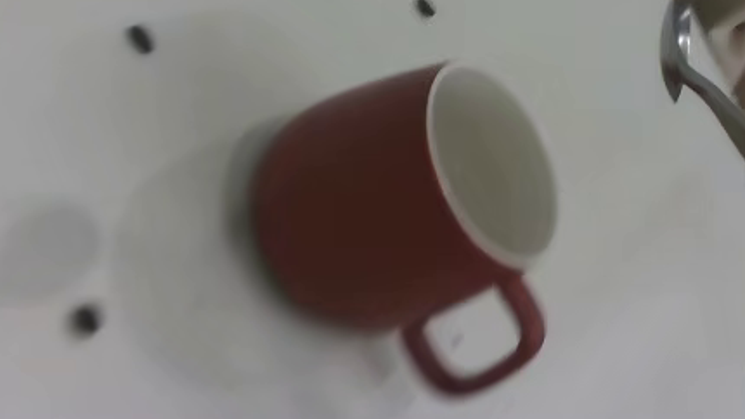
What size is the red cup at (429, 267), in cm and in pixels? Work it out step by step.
Real size ~ 12.1 cm
Endpoints: (358, 88), (479, 391)
Size in pixels = sqrt((479 - 358)**2 + (391 - 88)**2) = 326 px
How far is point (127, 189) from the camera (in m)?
0.345
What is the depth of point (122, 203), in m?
0.340
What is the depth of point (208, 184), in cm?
37.4
